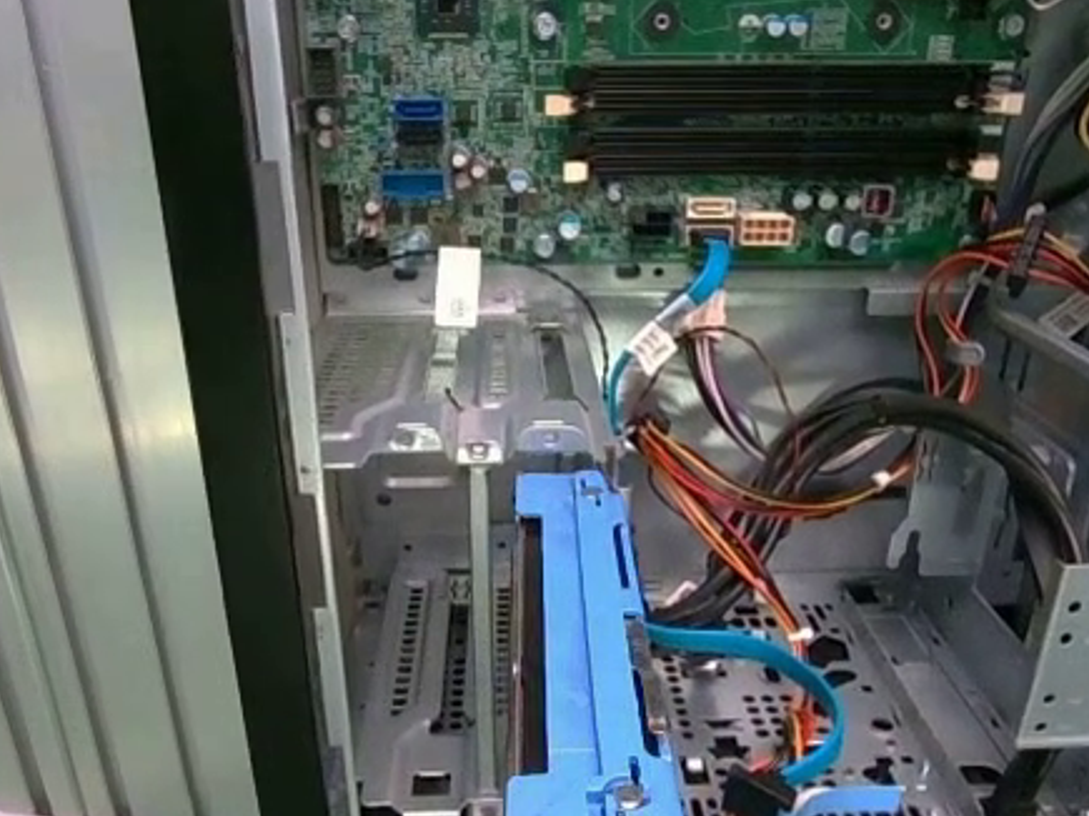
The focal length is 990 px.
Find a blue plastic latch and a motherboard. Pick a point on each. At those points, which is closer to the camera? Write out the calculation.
Blue plastic latch: pixel (604, 814), depth ≈ 13.9 cm
Motherboard: pixel (541, 88), depth ≈ 33.7 cm
Depths: 13.9 < 33.7
Closer to the camera: blue plastic latch
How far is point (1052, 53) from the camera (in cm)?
34.3
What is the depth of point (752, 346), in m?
0.391
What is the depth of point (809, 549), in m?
0.439
